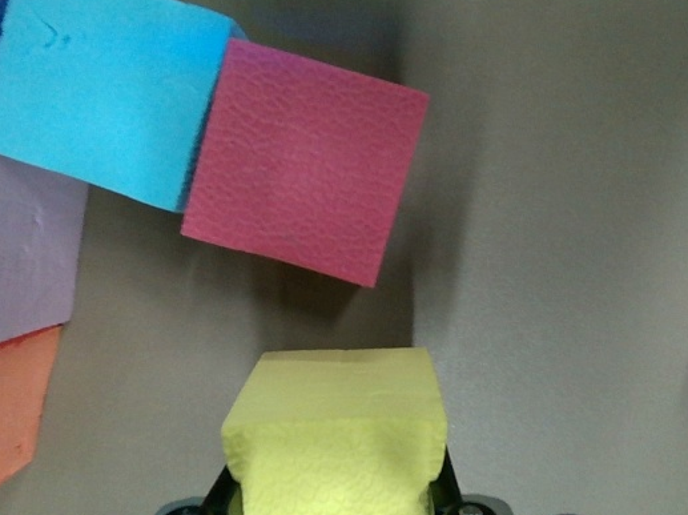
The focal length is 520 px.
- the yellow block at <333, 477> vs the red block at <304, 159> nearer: the yellow block
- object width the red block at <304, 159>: 6.0 cm
